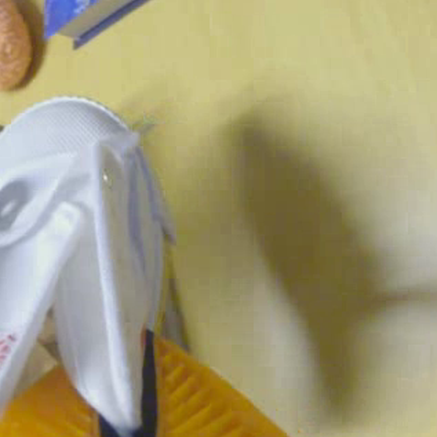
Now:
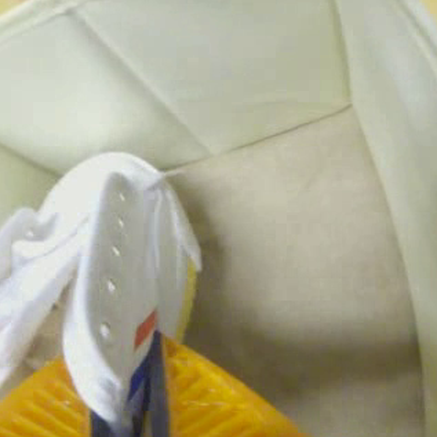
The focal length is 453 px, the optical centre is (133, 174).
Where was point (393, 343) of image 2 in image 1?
hidden
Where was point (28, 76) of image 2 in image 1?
out of view
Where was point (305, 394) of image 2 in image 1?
hidden
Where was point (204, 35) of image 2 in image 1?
out of view
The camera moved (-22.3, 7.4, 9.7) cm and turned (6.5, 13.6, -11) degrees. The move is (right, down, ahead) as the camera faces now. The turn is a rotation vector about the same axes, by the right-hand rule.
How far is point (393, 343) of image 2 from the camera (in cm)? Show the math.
In image 1: hidden, so can't triangulate
Depth ≈ 19.4 cm
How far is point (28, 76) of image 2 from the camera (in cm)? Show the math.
In image 1: out of view, so can't triangulate
Depth ≈ 20.8 cm
